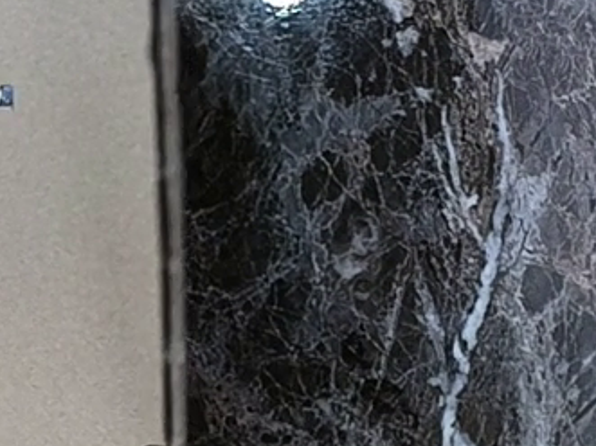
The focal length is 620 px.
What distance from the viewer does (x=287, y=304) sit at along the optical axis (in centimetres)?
20.0

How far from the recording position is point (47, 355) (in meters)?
0.138

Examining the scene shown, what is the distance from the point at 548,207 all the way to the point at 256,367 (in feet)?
0.372

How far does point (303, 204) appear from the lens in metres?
0.203

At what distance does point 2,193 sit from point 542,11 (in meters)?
0.195

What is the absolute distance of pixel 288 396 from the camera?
0.199 metres

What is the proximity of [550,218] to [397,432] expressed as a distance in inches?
3.49

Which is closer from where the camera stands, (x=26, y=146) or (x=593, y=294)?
(x=26, y=146)

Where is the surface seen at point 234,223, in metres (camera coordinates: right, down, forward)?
(-0.021, 0.000, 0.202)

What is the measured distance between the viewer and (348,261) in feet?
0.664

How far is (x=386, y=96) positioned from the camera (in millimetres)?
207

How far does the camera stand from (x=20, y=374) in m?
0.142

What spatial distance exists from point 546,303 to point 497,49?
0.295 feet

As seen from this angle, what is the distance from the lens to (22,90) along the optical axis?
13.1 centimetres

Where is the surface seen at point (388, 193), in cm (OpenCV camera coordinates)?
(3.0, -1.0, 20.5)

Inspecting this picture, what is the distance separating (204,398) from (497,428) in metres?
0.101

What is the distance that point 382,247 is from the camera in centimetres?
20.3

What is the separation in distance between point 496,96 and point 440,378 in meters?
0.098

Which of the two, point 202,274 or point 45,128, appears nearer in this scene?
point 45,128

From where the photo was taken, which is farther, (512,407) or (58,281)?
(512,407)

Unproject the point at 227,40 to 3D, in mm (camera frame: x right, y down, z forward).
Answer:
(-23, -63, 206)
